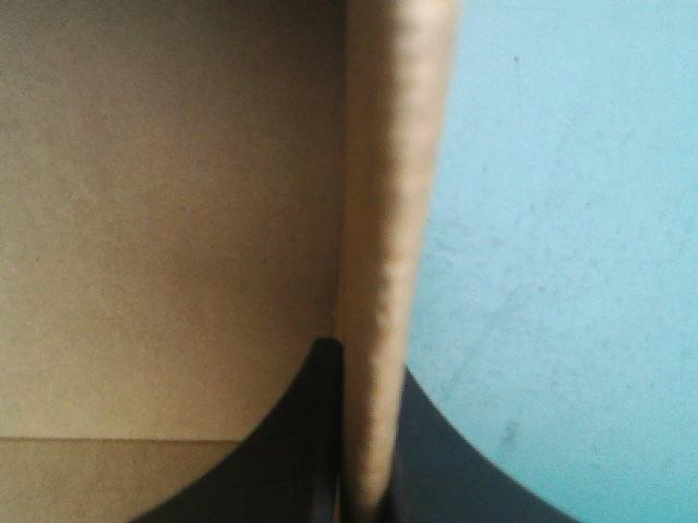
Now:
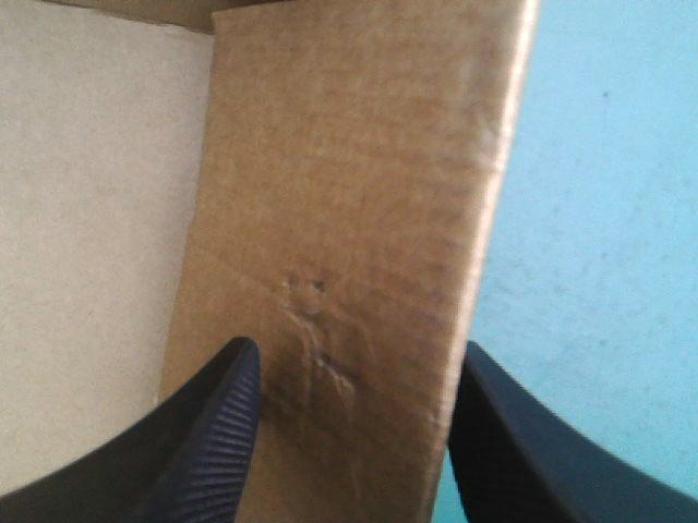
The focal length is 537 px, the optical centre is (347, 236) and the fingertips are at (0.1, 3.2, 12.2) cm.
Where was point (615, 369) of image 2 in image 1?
[556, 313]
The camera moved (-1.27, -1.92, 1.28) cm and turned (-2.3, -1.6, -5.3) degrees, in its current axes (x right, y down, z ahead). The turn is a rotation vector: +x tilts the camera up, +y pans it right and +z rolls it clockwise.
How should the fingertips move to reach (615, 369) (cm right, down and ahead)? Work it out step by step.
In image 1: (556, 313)
Lens distortion: small
Without the rotation = (556, 313) rotated by (2.3, 1.6, 5.3) degrees = (565, 312)
Parallax in y = 312 − 369 = -57 px
Pixels from centre = 312 − 236 = 76 px
Depth = (focal length × move down − pixels from centre × move ahead) ÷ parallax = (537 × (-1.92) − 76 × 1.28) ÷ (-57) = (-1031.04 − 97.28) ÷ (-57) = -1128.32 ÷ (-57) = 19.8 cm
Right of the camera = (x − centre x) × depth ÷ focal length = (615 − 347) × 19.8 ÷ 537 = 9.9 cm
Down from the camera = (y − centre y) × depth ÷ focal length = (369 − 236) × 19.8 ÷ 537 = 4.9 cm
From the fingertips = (right, down, depth) − fingertips = (9.9, 4.9, 19.8) − (0.1, 3.2, 12.2) = (9.8, 1.7, 7.6) cm
Between the fingers? no
